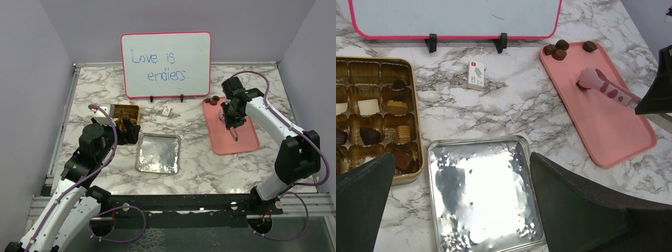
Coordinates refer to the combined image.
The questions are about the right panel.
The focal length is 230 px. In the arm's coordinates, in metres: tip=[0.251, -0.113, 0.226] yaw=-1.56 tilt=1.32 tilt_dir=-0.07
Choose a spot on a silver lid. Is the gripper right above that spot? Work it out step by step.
Silver lid: pixel (484, 194)
Spot straight below the gripper: (422, 200)
Gap right in the image ≈ 0.096 m
Gap up in the image ≈ 0.012 m
Image right, in the arm's axes = (cos(yaw), sin(yaw)) = (cos(-1.56), sin(-1.56)) = (0.011, -1.000)
Image up, in the arm's axes = (-sin(yaw), cos(yaw)) = (1.000, 0.011)
Move = gap right * image right + gap up * image up = 0.096 * (0.011, -1.000) + 0.012 * (1.000, 0.011) = (0.013, -0.096) m
Target = tip + move = (0.251, -0.113) + (0.013, -0.096) = (0.264, -0.209) m
Distance to move = sqrt(0.013^2 + (-0.096)^2) = 0.097 m
Lined up (within 0.02 m)? 0.097 >= 0.02, so no
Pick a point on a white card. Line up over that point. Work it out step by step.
White card: pixel (476, 75)
Spot straight below the gripper: (422, 200)
Gap right in the image ≈ 0.078 m
Gap up in the image ≈ 0.228 m
Image right, in the arm's axes = (cos(yaw), sin(yaw)) = (cos(-1.56), sin(-1.56)) = (0.011, -1.000)
Image up, in the arm's axes = (-sin(yaw), cos(yaw)) = (1.000, 0.011)
Move = gap right * image right + gap up * image up = 0.078 * (0.011, -1.000) + 0.228 * (1.000, 0.011) = (0.229, -0.075) m
Target = tip + move = (0.251, -0.113) + (0.229, -0.075) = (0.480, -0.188) m
Distance to move = sqrt(0.229^2 + (-0.075)^2) = 0.241 m
Lined up to begin with (within 0.02 m)? 0.241 >= 0.02, so no
